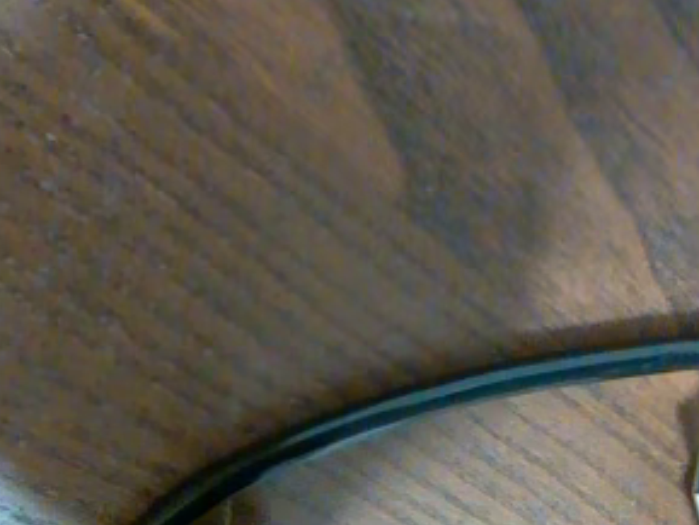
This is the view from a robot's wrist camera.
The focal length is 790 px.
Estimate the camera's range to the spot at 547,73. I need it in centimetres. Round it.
8

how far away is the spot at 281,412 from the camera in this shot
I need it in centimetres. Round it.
9

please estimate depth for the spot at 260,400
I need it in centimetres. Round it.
9

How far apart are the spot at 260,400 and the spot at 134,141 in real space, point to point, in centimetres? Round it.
3

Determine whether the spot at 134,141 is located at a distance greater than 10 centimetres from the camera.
No.

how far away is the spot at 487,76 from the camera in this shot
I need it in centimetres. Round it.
8

